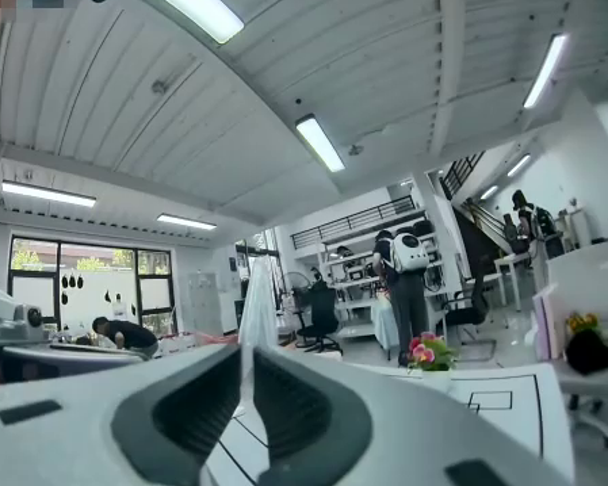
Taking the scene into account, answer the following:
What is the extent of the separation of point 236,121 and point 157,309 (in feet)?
13.877

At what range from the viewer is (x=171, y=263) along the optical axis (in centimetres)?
416.7

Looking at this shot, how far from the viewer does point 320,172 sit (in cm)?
330.7

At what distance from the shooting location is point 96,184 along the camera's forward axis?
1737 millimetres

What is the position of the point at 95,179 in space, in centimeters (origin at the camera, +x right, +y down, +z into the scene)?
(-240.9, -80.3, 157.6)

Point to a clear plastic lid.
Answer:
[252,289]

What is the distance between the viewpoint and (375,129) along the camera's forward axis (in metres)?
2.654

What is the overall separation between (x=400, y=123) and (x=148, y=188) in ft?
11.895

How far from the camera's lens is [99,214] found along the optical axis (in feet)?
7.984

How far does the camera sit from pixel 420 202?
3.561 metres

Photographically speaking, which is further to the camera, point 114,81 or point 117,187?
point 117,187

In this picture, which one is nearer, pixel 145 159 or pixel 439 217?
pixel 145 159

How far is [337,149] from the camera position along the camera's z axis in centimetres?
291.1

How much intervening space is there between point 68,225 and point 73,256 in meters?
0.614

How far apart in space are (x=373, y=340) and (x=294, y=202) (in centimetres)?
294.8

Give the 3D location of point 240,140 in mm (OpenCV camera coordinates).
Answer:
(-706, -1231, 2188)

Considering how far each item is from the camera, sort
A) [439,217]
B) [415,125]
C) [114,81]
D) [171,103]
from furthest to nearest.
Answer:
[439,217]
[415,125]
[171,103]
[114,81]

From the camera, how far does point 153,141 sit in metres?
1.712
